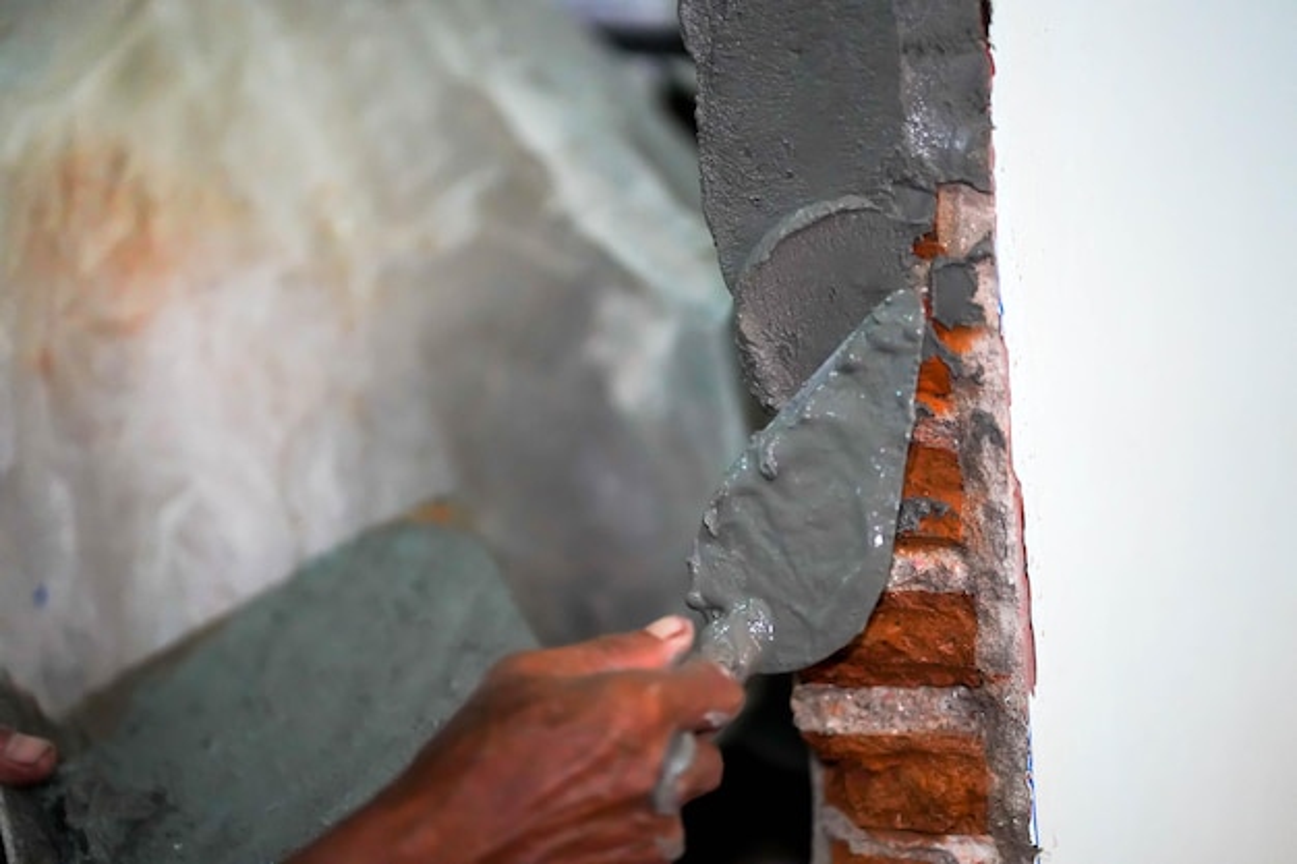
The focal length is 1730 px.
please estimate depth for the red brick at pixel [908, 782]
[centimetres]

86.2 centimetres

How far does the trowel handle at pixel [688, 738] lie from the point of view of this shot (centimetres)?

74.9 centimetres

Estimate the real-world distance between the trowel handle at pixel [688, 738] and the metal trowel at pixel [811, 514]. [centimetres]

13.1 centimetres

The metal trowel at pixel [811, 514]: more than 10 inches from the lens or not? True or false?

true

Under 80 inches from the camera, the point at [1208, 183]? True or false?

true

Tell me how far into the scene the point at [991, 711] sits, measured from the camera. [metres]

0.841 metres

